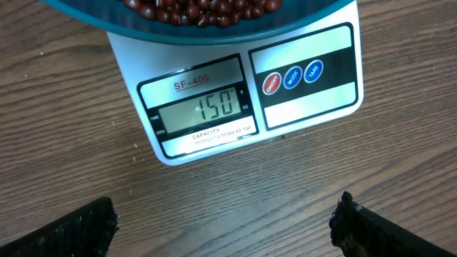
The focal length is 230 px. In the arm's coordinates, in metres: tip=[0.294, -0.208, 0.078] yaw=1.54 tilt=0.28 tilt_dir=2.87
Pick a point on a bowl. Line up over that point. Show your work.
Bowl: pixel (86, 21)
Spot straight below the gripper: (220, 152)
Offset right in the picture ~ -0.040 m
Offset up in the picture ~ 0.068 m
Picture right, in the arm's axes = (cos(yaw), sin(yaw)) = (cos(1.54), sin(1.54)) = (0.031, 1.000)
Picture up, in the arm's axes = (-sin(yaw), cos(yaw)) = (-1.000, 0.031)
Move = offset right * picture right + offset up * picture up = -0.040 * (0.031, 1.000) + 0.068 * (-1.000, 0.031) = (-0.069, -0.038) m
Target = tip + move = (0.294, -0.208) + (-0.069, -0.038) = (0.225, -0.246) m
Length of the move = sqrt((-0.069)**2 + (-0.038)**2) = 0.079 m
Lined up to begin with (within 0.02 m)? 0.079 >= 0.02, so no
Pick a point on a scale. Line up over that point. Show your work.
Scale: pixel (307, 96)
Spot straight below the gripper: (220, 152)
Offset right in the picture ~ 0.059 m
Offset up in the picture ~ 0.045 m
Picture right, in the arm's axes = (cos(yaw), sin(yaw)) = (cos(1.54), sin(1.54)) = (0.031, 1.000)
Picture up, in the arm's axes = (-sin(yaw), cos(yaw)) = (-1.000, 0.031)
Move = offset right * picture right + offset up * picture up = 0.059 * (0.031, 1.000) + 0.045 * (-1.000, 0.031) = (-0.043, 0.060) m
Target = tip + move = (0.294, -0.208) + (-0.043, 0.060) = (0.251, -0.148) m
Length of the move = sqrt((-0.043)**2 + 0.060**2) = 0.074 m
Lined up to begin with (within 0.02 m)? 0.074 >= 0.02, so no
